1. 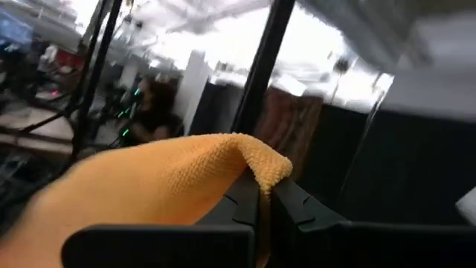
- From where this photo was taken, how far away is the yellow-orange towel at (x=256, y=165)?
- 0.09 m
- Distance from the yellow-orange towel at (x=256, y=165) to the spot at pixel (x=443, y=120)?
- 2.23 m
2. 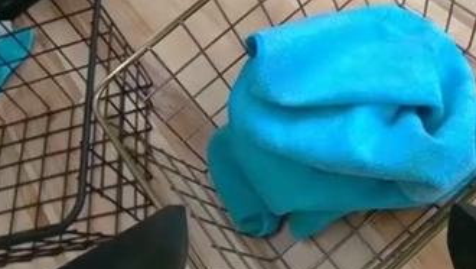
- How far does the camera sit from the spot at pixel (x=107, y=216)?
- 0.43 m
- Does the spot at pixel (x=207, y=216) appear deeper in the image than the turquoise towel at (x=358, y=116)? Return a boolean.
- True
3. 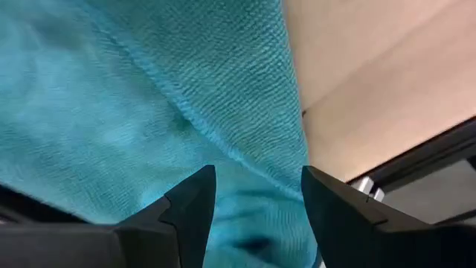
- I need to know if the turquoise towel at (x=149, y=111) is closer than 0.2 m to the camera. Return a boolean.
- True
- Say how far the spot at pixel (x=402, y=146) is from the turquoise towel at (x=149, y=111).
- 0.13 m
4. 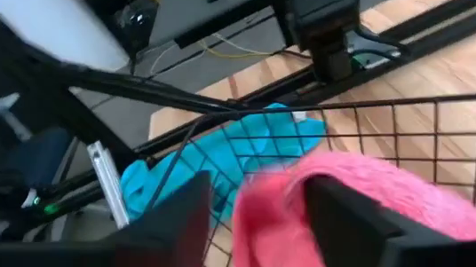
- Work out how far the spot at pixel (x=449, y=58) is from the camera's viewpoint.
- 0.39 m
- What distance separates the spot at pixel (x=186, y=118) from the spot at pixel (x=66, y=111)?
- 0.22 m
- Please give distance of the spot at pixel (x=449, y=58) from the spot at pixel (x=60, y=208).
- 0.70 m
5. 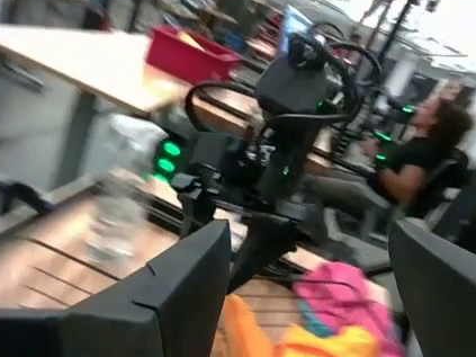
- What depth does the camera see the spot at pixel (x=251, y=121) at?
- 1.94 m
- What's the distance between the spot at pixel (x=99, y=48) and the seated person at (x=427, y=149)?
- 1.91 m
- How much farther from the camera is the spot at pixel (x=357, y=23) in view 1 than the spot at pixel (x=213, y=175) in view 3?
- 2.77 m
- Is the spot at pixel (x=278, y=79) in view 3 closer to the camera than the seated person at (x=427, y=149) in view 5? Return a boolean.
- True
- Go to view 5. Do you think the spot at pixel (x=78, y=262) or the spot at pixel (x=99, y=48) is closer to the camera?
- The spot at pixel (x=78, y=262)
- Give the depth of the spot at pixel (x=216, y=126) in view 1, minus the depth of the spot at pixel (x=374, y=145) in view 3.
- 3.63 m
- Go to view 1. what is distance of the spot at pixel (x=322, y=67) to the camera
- 3.35 m
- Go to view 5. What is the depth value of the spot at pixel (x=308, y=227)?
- 0.33 m
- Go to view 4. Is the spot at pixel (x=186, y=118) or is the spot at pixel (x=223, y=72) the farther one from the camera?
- The spot at pixel (x=223, y=72)
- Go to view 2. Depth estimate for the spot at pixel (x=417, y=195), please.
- 0.29 m
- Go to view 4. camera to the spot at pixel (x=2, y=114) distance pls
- 1.60 m
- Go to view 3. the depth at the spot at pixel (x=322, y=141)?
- 0.12 m
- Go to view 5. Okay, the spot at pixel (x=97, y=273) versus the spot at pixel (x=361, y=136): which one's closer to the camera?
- The spot at pixel (x=97, y=273)
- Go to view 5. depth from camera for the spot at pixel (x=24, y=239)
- 0.64 m
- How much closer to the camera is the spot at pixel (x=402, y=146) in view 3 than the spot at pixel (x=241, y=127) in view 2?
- 0.19 m
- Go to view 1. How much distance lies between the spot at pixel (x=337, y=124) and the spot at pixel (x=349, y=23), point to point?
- 1.37 m
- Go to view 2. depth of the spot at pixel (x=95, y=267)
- 0.07 m
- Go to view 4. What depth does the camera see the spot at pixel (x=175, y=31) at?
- 0.80 m
